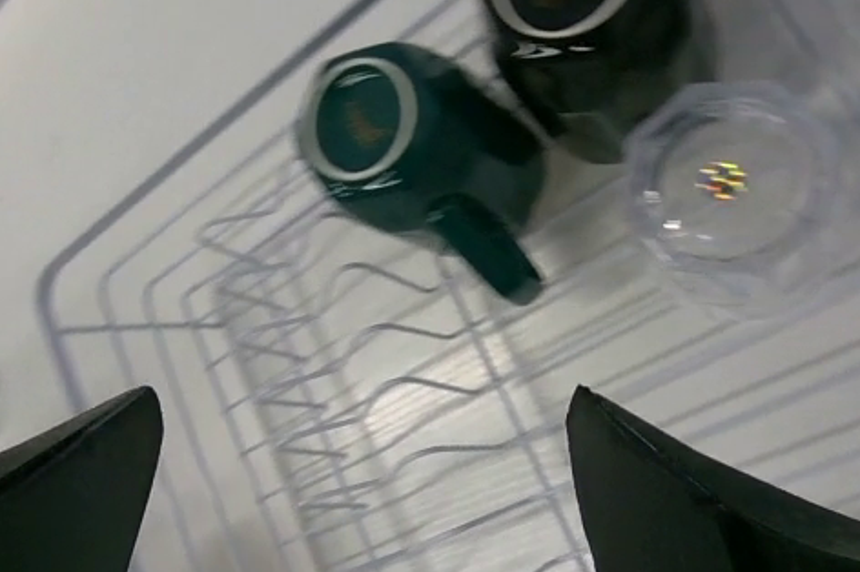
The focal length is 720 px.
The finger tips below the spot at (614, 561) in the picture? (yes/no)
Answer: No
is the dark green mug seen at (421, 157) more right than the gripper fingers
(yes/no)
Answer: Yes
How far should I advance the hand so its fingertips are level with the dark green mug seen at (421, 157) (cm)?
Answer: 13.1cm
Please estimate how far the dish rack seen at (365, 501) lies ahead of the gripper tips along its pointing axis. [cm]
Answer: 10.5cm
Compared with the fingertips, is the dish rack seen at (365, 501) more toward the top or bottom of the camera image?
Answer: Bottom
